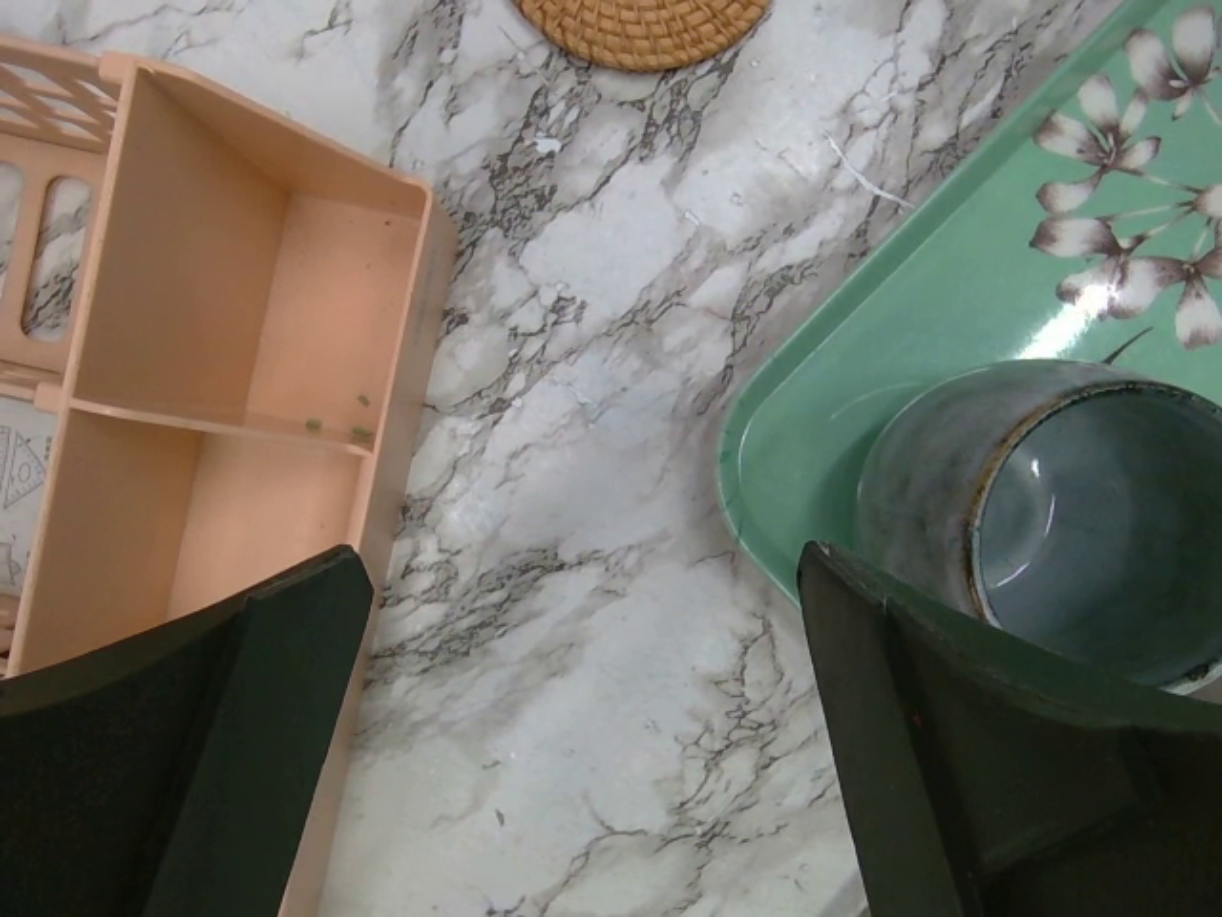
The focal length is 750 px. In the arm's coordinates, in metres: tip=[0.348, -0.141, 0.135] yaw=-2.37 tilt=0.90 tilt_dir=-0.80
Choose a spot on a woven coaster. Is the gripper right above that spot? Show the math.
Woven coaster: pixel (613, 33)
Where the gripper would land: (597, 527)
Offset right in the image ≈ 0.008 m
Offset up in the image ≈ 0.171 m
Image right, in the arm's axes = (cos(yaw), sin(yaw)) = (cos(-2.37), sin(-2.37)) = (-0.717, -0.697)
Image up, in the arm's axes = (-sin(yaw), cos(yaw)) = (0.697, -0.717)
Move = offset right · image right + offset up · image up = 0.008 · (-0.717, -0.697) + 0.171 · (0.697, -0.717) = (0.113, -0.128) m
Target = tip + move = (0.348, -0.141) + (0.113, -0.128) = (0.461, -0.269) m
Length of the move = √(0.113² + (-0.128)²) = 0.171 m
Lined up (within 0.02 m)? 0.171 ≥ 0.02, so no
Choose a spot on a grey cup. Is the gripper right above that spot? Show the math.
Grey cup: pixel (1041, 495)
Where the gripper would land: (597, 527)
Offset right in the image ≈ 0.153 m
Offset up in the image ≈ 0.010 m
Image right, in the arm's axes = (cos(yaw), sin(yaw)) = (cos(-2.37), sin(-2.37)) = (-0.717, -0.697)
Image up, in the arm's axes = (-sin(yaw), cos(yaw)) = (0.697, -0.717)
Move = offset right · image right + offset up · image up = 0.153 · (-0.717, -0.697) + 0.010 · (0.697, -0.717) = (-0.103, -0.114) m
Target = tip + move = (0.348, -0.141) + (-0.103, -0.114) = (0.245, -0.255) m
Length of the move = √((-0.103)² + (-0.114)²) = 0.154 m
Lined up (within 0.02 m)? 0.154 ≥ 0.02, so no
